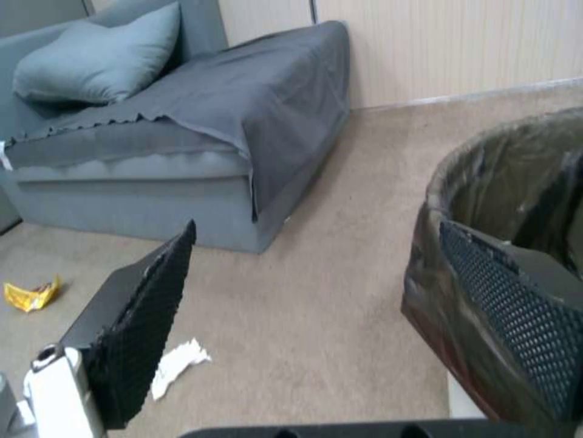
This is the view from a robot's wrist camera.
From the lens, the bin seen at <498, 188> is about 35.3 cm away.
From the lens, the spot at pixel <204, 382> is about 53.1 cm away.
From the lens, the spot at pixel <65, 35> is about 133.9 cm away.
